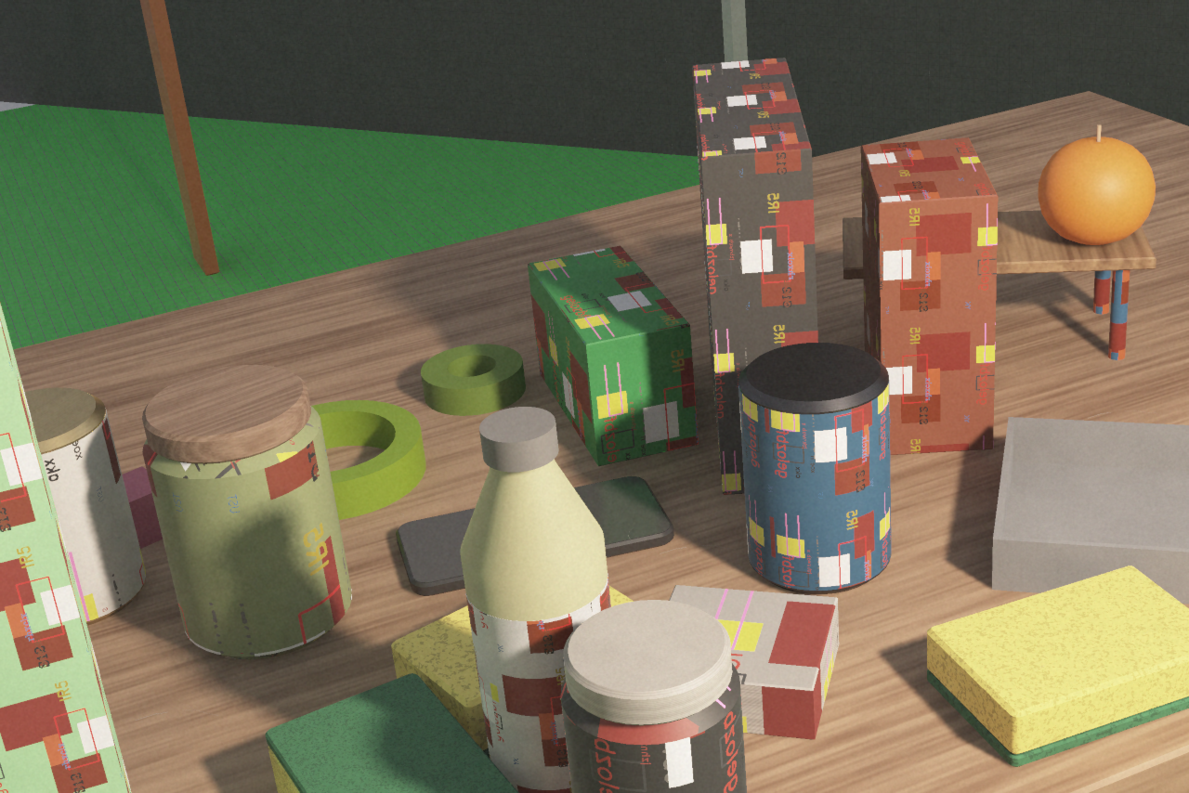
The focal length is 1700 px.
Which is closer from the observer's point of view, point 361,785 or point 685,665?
point 685,665

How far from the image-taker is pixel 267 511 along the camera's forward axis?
2.667 feet

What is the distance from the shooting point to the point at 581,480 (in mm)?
986

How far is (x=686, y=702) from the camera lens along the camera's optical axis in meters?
0.610

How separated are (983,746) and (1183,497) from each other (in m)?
0.239

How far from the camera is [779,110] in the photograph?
92.4 centimetres

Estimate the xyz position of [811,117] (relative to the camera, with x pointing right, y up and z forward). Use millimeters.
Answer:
(491, 631, 3842)

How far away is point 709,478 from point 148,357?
44.8 centimetres

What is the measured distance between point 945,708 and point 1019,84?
3.022 meters

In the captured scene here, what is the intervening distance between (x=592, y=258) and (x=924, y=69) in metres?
2.759

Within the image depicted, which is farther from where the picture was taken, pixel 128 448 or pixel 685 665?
pixel 128 448

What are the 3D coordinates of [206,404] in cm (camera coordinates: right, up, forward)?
(-18.9, -0.4, 82.6)

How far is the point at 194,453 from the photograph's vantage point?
2.619 feet

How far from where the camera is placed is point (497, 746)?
2.336 feet

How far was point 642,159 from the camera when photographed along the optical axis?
4.040m

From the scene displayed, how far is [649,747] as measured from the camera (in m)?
0.612

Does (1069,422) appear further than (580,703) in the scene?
Yes
